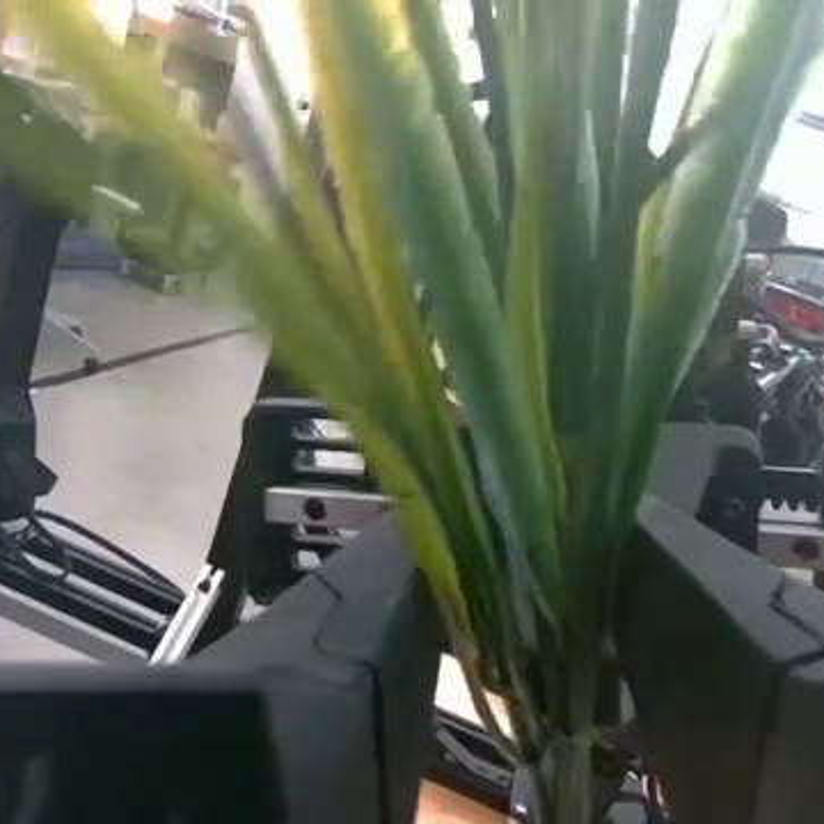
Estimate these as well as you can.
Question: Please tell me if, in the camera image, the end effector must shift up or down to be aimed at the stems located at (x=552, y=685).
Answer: Down

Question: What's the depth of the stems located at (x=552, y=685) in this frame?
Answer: 10.2 cm

